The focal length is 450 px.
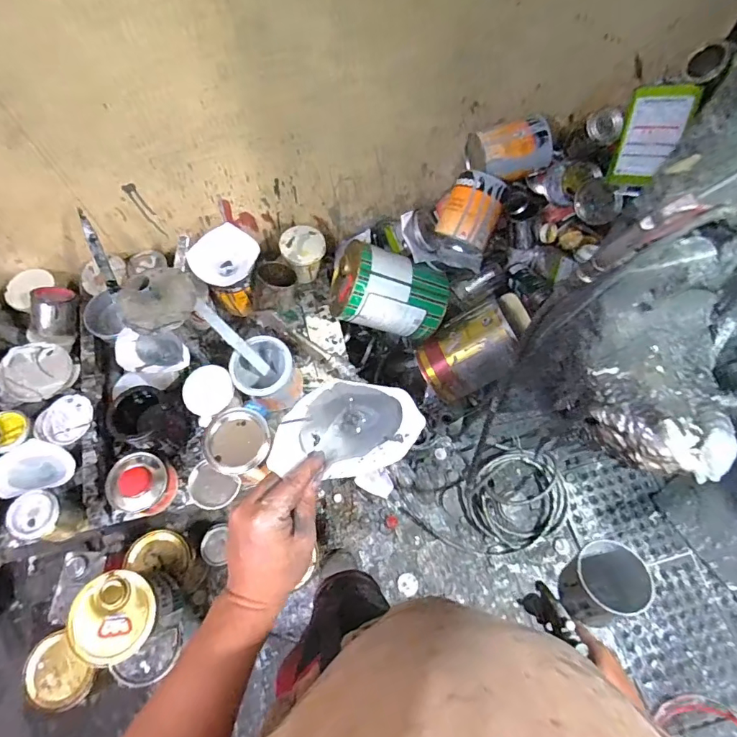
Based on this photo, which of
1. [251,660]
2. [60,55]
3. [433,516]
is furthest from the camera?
[433,516]

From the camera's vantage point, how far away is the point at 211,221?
91.6cm

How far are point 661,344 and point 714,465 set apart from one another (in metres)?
0.16

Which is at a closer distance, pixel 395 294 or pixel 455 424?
pixel 395 294

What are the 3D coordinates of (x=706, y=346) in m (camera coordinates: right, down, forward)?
(0.472, -0.030, 0.630)

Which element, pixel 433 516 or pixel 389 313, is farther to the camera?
pixel 433 516

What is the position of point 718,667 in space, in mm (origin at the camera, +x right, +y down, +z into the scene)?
(969, 827, 1264)

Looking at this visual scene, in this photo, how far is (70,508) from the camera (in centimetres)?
82.8

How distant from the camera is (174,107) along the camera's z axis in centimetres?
69.7

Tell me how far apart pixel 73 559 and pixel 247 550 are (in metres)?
1.01

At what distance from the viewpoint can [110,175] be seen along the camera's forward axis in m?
0.78

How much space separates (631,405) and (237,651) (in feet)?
1.63

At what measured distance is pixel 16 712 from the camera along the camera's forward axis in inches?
51.96

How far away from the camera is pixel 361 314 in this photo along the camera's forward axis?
91.4 cm

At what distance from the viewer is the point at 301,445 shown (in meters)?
0.45

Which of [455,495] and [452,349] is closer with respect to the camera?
[452,349]

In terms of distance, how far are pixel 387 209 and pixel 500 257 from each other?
27.5 cm

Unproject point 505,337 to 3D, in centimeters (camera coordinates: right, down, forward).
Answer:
(27.3, -6.2, 89.4)

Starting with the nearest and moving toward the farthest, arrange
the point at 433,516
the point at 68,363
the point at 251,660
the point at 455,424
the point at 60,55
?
the point at 251,660 → the point at 60,55 → the point at 68,363 → the point at 455,424 → the point at 433,516

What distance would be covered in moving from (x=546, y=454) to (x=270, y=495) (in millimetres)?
1169

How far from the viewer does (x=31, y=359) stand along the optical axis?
843 mm

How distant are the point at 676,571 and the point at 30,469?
1.69 m

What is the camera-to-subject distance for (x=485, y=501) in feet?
4.58
